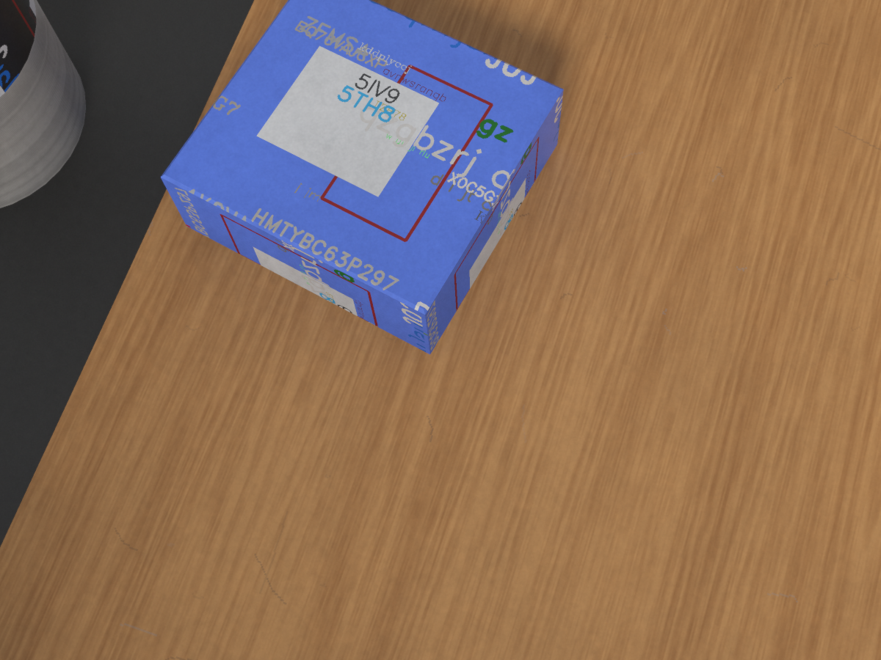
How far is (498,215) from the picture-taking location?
0.299 metres

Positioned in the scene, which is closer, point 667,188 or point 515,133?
point 515,133

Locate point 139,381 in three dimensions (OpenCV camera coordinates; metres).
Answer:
(-0.076, 0.013, 0.305)

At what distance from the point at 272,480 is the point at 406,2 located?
5.62 inches

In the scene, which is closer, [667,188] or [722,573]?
[722,573]

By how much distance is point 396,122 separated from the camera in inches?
11.65

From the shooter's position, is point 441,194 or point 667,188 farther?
point 667,188

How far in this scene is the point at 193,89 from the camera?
0.337m

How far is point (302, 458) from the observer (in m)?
0.297

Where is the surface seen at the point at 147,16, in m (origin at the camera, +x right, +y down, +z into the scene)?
(-0.085, -0.090, 0.346)

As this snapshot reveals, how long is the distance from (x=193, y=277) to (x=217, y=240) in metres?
0.012

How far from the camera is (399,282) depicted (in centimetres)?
28.1

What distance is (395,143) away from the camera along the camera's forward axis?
11.57 inches

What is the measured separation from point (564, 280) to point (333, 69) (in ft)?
0.261

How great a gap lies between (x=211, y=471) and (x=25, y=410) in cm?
5.2

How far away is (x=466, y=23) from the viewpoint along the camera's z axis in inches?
13.39

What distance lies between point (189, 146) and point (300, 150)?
0.028 meters

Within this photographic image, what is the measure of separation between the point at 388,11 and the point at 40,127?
0.312 feet

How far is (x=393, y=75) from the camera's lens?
0.301 meters

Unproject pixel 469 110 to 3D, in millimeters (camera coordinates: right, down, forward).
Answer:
(7, -54, 296)

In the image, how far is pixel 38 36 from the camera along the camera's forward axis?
30.0 centimetres
